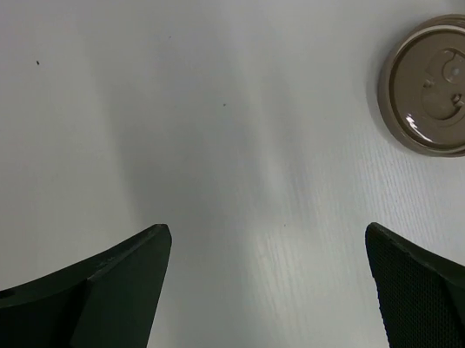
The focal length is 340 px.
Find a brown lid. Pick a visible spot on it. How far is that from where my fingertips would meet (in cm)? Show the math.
Where the fingertips would meet: pixel (264, 231), depth ≈ 14.9 cm
Brown lid: pixel (450, 81), depth ≈ 28.6 cm
Ahead = object depth - fingertip depth = 28.6 - 14.9 = 13.7 cm
Right of the fingertips ≈ 15.9 cm
Down from the fingertips ≈ -11.0 cm
Distance = sqrt(ahead^2 + right^2 + down^2) = sqrt(13.7^2 + 15.9^2 + (-11.0)^2) = 23.7 cm
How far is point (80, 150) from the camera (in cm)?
27.5
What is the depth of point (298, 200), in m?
0.291
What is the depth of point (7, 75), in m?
0.267
